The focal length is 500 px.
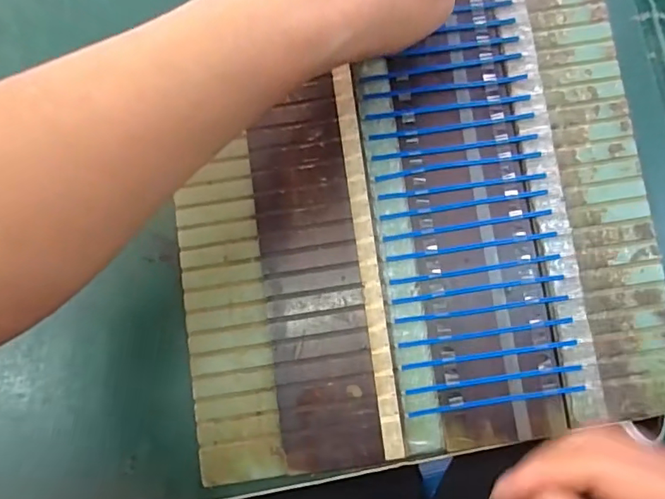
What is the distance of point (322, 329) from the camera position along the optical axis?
0.270 meters

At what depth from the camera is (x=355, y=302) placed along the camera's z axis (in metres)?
0.270

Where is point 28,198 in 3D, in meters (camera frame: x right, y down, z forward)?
(-0.099, -0.015, 0.185)

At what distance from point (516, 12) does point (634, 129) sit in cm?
9.7

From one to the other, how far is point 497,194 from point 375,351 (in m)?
0.111

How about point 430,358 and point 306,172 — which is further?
point 306,172

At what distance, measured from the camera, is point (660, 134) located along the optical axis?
0.274 metres

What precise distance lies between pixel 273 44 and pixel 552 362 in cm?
19.9

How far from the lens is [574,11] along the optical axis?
294 millimetres

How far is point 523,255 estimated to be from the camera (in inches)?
10.48

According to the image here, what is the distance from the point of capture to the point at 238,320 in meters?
0.283

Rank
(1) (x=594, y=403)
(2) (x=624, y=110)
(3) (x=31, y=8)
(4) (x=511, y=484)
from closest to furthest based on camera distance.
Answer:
(4) (x=511, y=484)
(1) (x=594, y=403)
(2) (x=624, y=110)
(3) (x=31, y=8)

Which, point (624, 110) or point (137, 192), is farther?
point (624, 110)

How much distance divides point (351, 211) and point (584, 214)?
12.9cm

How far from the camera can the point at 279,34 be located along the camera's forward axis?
8.18 inches

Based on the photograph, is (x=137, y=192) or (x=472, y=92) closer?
(x=137, y=192)

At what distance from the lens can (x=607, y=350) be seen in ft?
0.812

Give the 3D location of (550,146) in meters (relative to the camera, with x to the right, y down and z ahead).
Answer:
(0.124, -0.058, 0.278)

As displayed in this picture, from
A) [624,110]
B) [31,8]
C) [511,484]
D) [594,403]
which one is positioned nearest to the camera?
[511,484]

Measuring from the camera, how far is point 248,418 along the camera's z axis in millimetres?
270

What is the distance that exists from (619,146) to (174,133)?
0.755ft

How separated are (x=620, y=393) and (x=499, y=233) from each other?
0.107 m

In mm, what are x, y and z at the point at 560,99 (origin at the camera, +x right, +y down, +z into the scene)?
(131, -85, 284)
